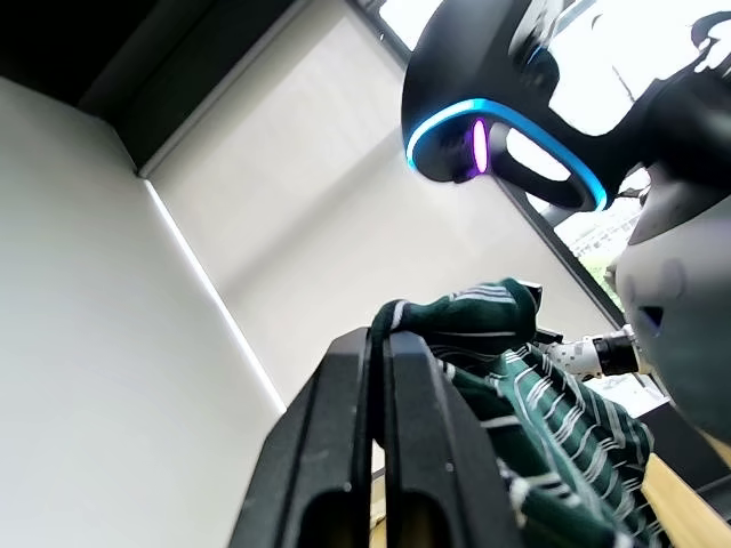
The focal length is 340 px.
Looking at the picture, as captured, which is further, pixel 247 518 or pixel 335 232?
pixel 335 232

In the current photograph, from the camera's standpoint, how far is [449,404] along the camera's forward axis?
0.07 m

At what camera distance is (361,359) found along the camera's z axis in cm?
7.9

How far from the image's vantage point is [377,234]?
126.0cm

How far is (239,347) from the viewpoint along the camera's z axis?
1.33 m

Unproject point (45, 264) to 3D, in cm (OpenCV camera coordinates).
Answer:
(-87.2, -9.4, 92.3)

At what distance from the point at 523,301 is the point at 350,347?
0.06m

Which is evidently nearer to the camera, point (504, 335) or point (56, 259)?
point (504, 335)

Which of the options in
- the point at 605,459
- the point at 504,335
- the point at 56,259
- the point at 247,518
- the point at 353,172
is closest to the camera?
the point at 247,518

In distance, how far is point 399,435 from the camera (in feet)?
0.20

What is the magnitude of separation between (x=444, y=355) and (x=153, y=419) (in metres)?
1.04

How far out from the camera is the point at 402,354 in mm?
78

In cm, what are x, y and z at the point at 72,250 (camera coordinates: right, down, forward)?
(-87.3, -14.3, 101.3)

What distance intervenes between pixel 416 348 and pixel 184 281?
141.9 cm

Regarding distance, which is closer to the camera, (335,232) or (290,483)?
(290,483)

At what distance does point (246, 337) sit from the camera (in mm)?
1385

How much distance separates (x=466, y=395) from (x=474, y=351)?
0.02 metres

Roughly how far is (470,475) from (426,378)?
20mm

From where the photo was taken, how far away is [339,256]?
1293 mm

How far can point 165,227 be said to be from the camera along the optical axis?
1.41 meters

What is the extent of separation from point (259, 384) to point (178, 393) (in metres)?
0.33

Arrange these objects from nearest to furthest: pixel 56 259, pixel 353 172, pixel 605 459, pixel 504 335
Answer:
pixel 504 335, pixel 605 459, pixel 56 259, pixel 353 172

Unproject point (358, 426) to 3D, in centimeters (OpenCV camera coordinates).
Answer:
(-0.2, 2.3, 6.2)
